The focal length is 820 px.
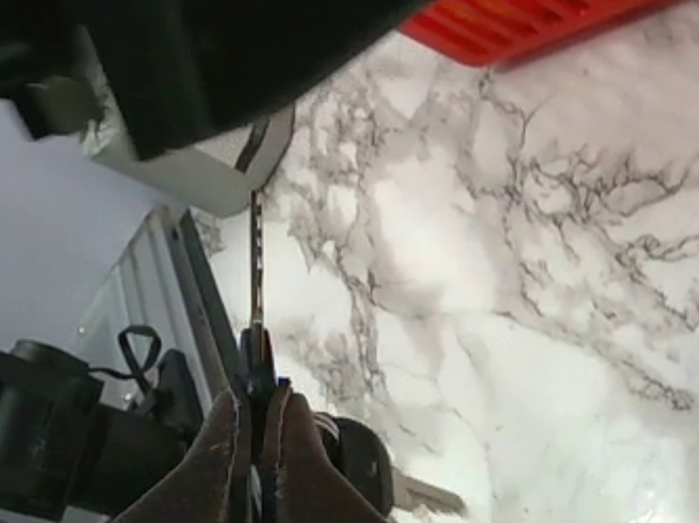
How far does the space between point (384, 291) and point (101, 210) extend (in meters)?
0.374

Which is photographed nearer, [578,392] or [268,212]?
[578,392]

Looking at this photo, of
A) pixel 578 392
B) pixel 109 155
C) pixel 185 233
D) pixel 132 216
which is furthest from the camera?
pixel 132 216

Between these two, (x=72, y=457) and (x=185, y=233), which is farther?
(x=185, y=233)

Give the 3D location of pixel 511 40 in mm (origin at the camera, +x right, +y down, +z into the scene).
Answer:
(73, -100, 383)

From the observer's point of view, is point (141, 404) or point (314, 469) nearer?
point (314, 469)

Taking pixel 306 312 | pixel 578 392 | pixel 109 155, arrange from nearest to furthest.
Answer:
pixel 578 392 → pixel 306 312 → pixel 109 155

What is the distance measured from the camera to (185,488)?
9.7 cm

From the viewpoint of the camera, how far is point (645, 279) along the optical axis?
0.983 ft

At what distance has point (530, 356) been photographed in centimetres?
32.5

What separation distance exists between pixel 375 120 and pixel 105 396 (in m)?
0.304

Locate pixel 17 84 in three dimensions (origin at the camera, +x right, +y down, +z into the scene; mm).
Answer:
(-37, -20, 91)

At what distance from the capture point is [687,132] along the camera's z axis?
12.28 inches

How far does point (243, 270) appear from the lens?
545mm

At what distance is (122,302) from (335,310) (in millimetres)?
313

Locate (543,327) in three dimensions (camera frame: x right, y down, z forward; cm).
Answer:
(7.6, 2.6, 32.6)

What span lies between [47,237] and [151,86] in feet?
2.130

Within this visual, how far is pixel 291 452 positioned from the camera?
111 millimetres

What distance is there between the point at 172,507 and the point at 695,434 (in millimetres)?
215

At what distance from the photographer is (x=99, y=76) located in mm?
92

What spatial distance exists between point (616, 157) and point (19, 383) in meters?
0.301

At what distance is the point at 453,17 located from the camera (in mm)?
372

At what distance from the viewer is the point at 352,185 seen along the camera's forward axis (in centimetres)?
47.9
